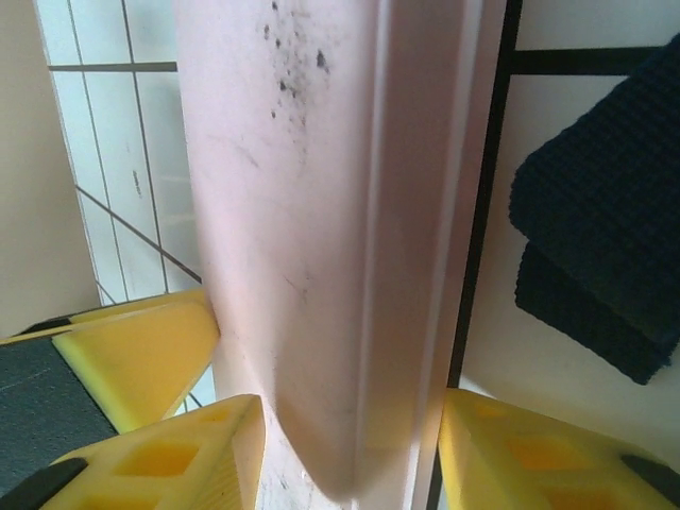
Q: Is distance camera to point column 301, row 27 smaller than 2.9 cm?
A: No
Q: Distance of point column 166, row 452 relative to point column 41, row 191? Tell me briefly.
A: Approximately 45.1 cm.
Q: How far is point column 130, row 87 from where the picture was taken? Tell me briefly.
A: Depth: 22.1 cm.
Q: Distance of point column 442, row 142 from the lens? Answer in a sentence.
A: Its depth is about 6.4 cm.
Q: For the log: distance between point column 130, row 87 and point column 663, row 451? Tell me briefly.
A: Best guess: 25.6 cm.
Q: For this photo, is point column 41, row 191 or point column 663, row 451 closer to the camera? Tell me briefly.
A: Going with point column 663, row 451.
